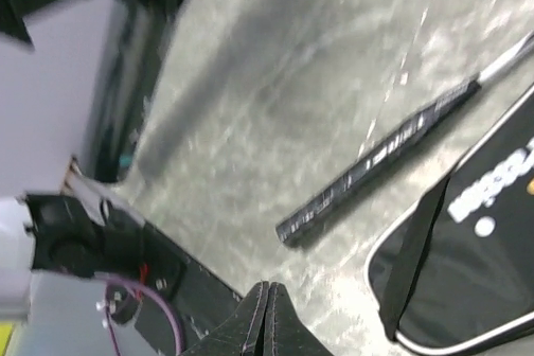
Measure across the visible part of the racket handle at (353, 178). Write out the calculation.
Real span ≈ 20.7 cm
Endpoints: (280, 240), (476, 78)
Apparent span = √((476 - 280)² + (240 - 78)²) = 254 px
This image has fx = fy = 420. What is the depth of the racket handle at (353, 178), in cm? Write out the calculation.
Depth = focal length × real span / apparent span = 420 × 20.7 / 254 = 34.2 cm
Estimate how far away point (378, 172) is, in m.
0.352
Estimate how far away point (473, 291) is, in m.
0.266
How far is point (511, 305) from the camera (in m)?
0.250
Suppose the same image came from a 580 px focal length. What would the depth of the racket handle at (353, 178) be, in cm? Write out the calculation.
Depth = focal length × real span / apparent span = 580 × 20.7 / 254 = 47.3 cm
